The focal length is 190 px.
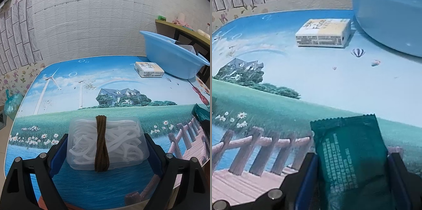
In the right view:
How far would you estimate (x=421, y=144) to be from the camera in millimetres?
126

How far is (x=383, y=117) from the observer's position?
150 millimetres

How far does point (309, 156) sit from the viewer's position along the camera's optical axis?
0.112 metres

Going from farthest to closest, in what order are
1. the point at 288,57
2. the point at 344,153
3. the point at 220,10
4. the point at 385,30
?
the point at 220,10 → the point at 288,57 → the point at 385,30 → the point at 344,153

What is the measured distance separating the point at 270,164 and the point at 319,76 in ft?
0.340

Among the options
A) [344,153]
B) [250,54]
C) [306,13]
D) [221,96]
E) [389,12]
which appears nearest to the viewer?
[344,153]

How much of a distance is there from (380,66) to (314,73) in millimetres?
72

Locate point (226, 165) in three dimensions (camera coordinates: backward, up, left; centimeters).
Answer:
(-14.5, -5.0, 7.9)

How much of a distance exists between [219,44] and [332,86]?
270mm

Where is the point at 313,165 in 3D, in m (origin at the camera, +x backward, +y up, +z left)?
(-0.105, -0.034, 0.003)

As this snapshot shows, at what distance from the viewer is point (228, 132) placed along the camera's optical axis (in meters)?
0.170

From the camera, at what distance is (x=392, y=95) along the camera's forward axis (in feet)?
0.537

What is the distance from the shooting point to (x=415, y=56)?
198 millimetres

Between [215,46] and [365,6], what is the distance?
0.959 feet

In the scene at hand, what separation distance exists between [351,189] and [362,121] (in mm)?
51

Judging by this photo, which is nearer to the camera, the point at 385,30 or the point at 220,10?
the point at 385,30

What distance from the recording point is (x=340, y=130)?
5.07 inches

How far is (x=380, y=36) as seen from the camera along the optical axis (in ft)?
0.655

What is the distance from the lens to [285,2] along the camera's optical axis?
31.54 inches

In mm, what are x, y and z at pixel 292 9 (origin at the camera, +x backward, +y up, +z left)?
(-819, 444, 130)

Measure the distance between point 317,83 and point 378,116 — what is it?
0.071 meters

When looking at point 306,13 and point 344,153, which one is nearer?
point 344,153
